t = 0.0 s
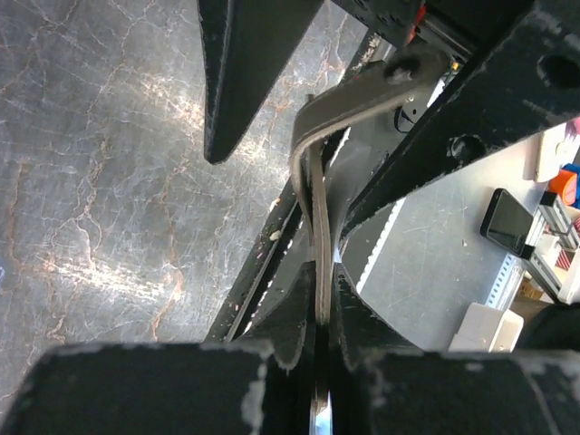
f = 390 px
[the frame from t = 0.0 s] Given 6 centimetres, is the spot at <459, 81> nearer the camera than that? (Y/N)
N
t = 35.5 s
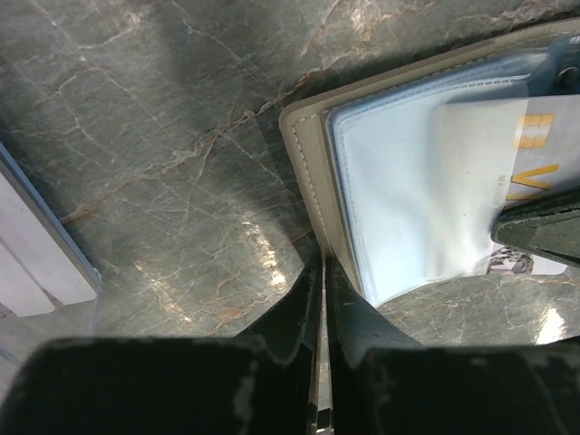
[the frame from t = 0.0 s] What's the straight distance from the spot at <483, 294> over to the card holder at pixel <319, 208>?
Just about 65.3 centimetres.
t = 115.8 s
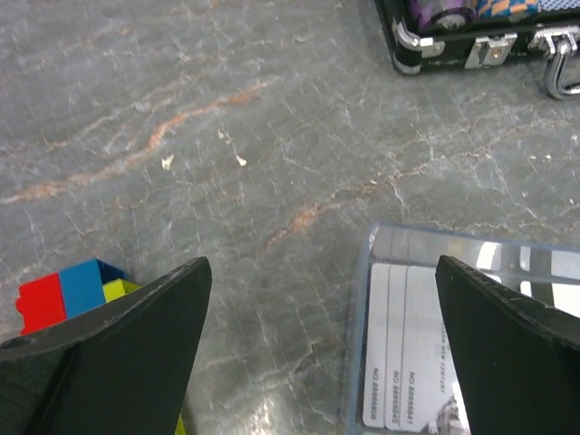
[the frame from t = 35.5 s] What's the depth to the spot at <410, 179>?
Its depth is about 11.4 centimetres.
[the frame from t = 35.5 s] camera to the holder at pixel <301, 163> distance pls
Roughly 11.1 centimetres.
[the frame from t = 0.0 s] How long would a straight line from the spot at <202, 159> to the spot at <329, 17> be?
approx 16.9 centimetres
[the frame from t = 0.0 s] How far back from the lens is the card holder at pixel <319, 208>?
11.1 centimetres, roughly.
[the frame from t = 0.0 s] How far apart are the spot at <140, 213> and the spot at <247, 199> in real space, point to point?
The distance is about 8.7 centimetres.
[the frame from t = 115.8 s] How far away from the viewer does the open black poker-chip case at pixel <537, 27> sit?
The camera is 23.5 centimetres from the open black poker-chip case at pixel <537, 27>.
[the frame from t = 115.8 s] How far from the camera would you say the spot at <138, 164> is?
Roughly 26.1 centimetres.
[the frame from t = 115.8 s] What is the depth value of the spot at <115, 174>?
Maybe 26.0 centimetres.
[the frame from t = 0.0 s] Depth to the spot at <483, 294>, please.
Somewhere near 65.6 centimetres.
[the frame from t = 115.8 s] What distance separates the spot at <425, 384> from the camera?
The depth is 19.8 centimetres.
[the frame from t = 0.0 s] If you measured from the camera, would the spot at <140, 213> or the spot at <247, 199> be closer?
The spot at <140, 213> is in front.
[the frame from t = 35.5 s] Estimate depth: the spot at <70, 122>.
10.0 centimetres.
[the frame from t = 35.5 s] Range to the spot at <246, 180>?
I'd say 11.8 centimetres.
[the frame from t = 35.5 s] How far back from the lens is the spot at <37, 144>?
It's roughly 10.3 centimetres from the lens.
